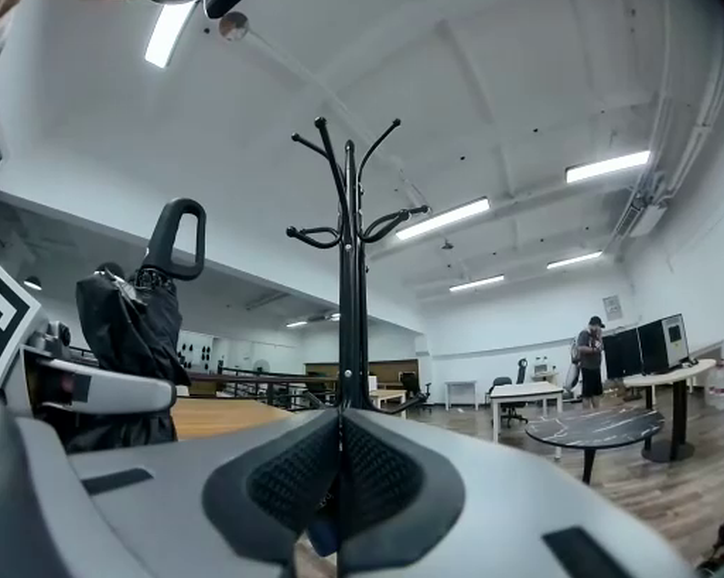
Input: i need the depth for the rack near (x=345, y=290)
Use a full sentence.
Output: The camera sees the rack near (x=345, y=290) at a depth of 0.41 m.
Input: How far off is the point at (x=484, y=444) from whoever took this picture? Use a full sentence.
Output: The image puts the point at (x=484, y=444) at a depth of 0.06 m.
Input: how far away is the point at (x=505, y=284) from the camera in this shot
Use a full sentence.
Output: From where the picture was taken, the point at (x=505, y=284) is about 5.72 m away.
